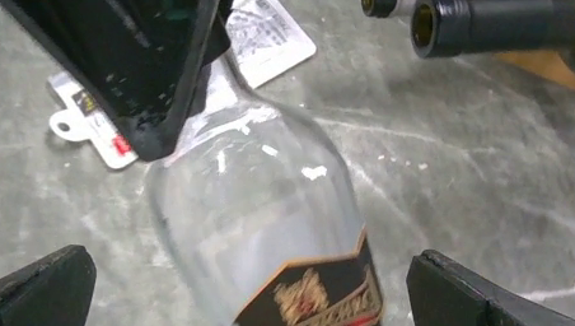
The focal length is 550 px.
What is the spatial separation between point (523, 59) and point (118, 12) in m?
0.34

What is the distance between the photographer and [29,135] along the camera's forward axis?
14.14 inches

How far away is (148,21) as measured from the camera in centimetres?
14.4

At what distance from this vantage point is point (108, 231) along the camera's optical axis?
34.2 centimetres

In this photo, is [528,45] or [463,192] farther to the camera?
[463,192]

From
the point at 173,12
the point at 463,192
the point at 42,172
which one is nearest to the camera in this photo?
the point at 173,12

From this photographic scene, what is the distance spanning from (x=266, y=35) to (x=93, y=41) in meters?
0.28

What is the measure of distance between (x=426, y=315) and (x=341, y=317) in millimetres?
62

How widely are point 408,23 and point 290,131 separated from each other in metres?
0.30

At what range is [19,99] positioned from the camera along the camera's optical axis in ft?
1.21

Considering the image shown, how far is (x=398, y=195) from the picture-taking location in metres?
0.38

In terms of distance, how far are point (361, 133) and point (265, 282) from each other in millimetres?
236

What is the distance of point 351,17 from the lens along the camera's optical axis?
0.44 meters

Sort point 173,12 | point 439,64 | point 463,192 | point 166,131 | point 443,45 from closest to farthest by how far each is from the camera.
point 173,12 < point 166,131 < point 443,45 < point 463,192 < point 439,64

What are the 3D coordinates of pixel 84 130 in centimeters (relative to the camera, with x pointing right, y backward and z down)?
(-13.4, -36.0, -2.1)

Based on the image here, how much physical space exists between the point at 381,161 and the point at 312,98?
0.219 ft

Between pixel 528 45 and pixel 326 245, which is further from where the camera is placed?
pixel 528 45

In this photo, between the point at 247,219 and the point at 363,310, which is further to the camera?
the point at 363,310

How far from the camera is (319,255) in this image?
181 mm

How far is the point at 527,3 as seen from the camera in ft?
0.82

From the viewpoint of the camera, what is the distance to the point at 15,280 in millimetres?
112

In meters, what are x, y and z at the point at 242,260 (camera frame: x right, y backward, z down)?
(-0.014, -0.173, 0.031)

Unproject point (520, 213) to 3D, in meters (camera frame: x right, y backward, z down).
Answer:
(0.164, -0.392, 0.036)
